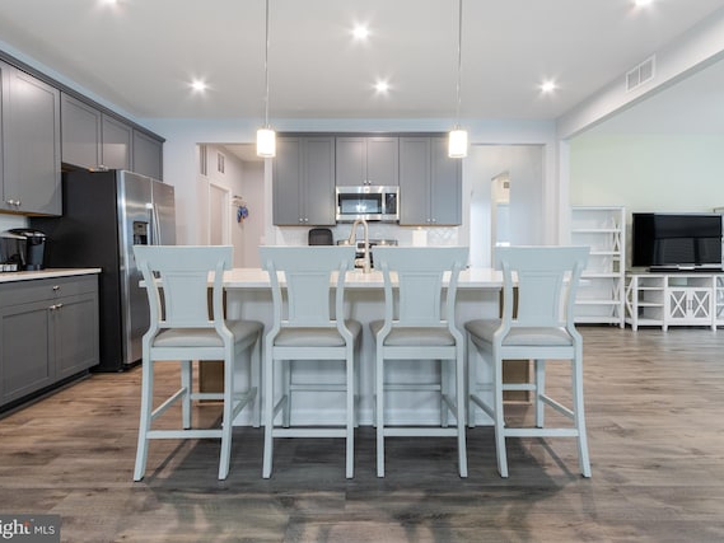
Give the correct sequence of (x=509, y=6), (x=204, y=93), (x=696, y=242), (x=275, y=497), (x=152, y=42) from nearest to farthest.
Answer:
(x=275, y=497) < (x=509, y=6) < (x=152, y=42) < (x=204, y=93) < (x=696, y=242)

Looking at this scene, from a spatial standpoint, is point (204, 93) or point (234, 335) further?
point (204, 93)

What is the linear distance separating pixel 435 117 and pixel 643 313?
3788 mm

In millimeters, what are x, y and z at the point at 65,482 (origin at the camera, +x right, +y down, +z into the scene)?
(-1308, 933, 2066)

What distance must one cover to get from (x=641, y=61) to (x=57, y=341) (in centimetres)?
498

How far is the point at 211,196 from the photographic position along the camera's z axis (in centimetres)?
628

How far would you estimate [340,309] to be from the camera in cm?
207

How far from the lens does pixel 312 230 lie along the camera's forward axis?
217 inches

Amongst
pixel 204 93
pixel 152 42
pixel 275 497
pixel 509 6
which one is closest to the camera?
pixel 275 497

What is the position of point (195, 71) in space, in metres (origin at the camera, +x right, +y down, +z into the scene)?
(-1.42, -1.71, 3.96)

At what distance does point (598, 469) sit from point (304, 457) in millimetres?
1406

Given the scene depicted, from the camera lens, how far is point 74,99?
3867 mm

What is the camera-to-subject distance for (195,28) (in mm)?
3203

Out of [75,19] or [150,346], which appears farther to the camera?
[75,19]

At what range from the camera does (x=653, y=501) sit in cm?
182

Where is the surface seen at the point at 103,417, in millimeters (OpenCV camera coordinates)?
(-1585, 900, 2866)

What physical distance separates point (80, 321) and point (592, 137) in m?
6.19

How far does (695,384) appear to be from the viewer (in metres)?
3.38

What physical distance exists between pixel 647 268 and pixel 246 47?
5.38 m

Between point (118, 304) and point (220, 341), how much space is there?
7.24 ft

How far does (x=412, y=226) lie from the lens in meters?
5.52

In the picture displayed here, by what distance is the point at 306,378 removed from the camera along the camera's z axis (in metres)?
2.63

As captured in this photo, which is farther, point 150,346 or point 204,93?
point 204,93
